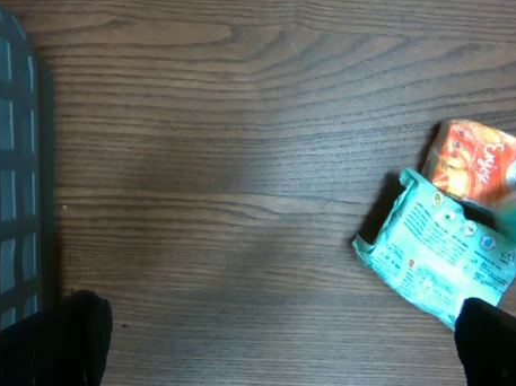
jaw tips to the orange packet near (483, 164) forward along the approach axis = 6.3 in
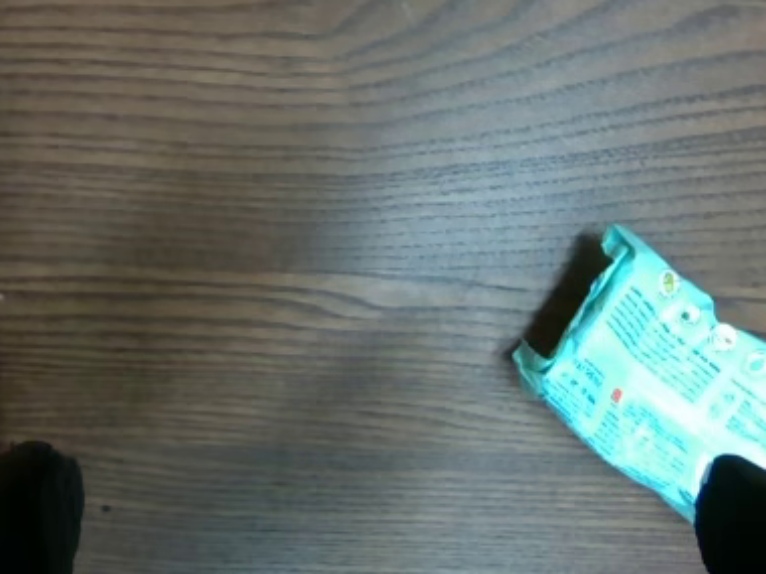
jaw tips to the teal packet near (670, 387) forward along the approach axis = 5.2 in
